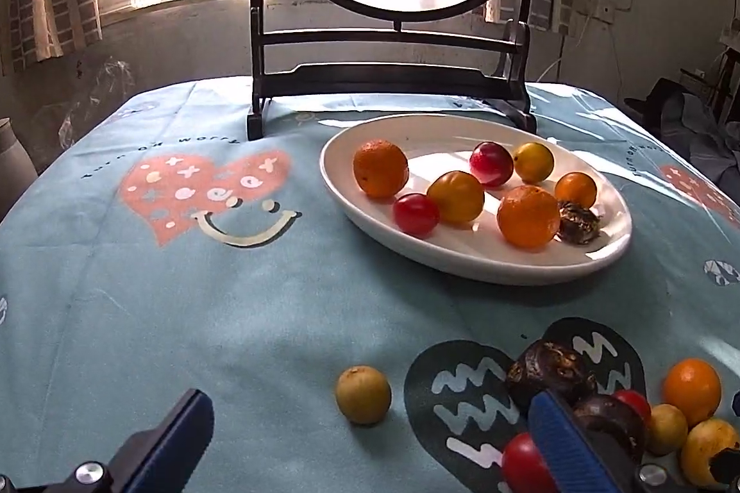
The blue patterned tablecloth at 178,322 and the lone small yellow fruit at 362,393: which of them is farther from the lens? The blue patterned tablecloth
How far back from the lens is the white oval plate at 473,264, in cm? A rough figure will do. Approx. 21 centimetres
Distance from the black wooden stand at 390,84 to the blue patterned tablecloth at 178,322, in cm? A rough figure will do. Approx. 40 centimetres
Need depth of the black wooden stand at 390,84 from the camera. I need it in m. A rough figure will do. Approx. 0.46 metres
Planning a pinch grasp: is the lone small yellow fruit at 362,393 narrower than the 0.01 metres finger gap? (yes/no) No
